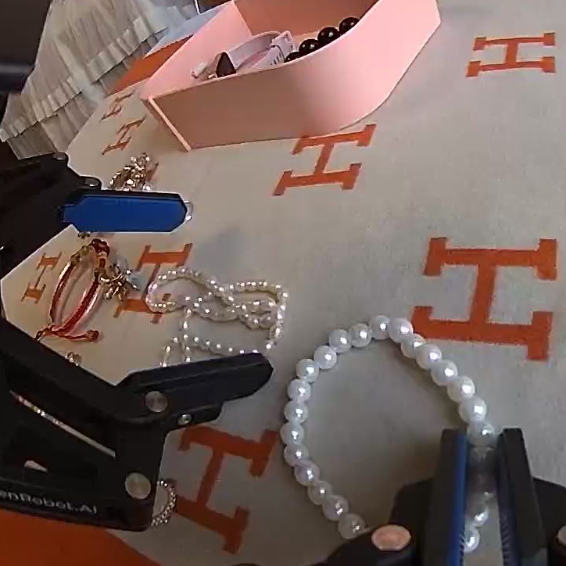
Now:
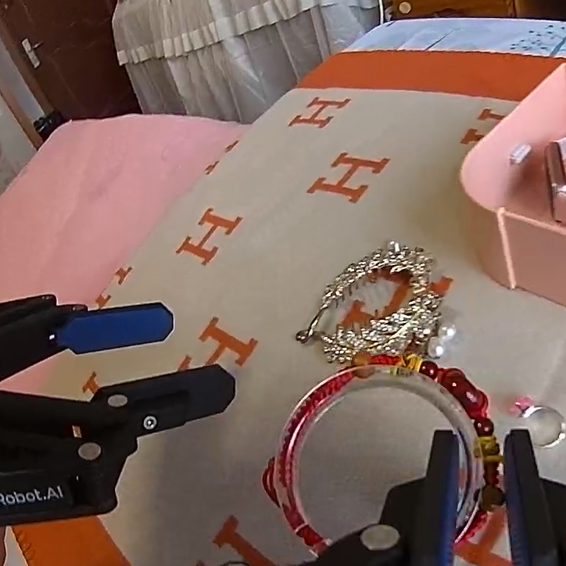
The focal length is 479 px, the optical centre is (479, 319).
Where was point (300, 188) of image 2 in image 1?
[98, 156]
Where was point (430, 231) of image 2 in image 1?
[157, 143]
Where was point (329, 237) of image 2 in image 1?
[106, 175]
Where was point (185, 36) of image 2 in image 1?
[51, 96]
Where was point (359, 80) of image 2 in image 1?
[145, 73]
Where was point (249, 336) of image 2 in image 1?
[59, 251]
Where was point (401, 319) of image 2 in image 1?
hidden
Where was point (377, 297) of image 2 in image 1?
hidden
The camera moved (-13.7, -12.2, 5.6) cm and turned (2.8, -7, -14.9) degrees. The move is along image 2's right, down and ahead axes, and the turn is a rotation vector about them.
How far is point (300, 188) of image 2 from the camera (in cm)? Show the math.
Match in image 1: (98, 156)
Lens distortion: too large to triangulate
Depth: about 30.3 cm
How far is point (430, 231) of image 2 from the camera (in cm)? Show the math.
Match in image 1: (157, 143)
Lens distortion: too large to triangulate
Depth: about 25.4 cm
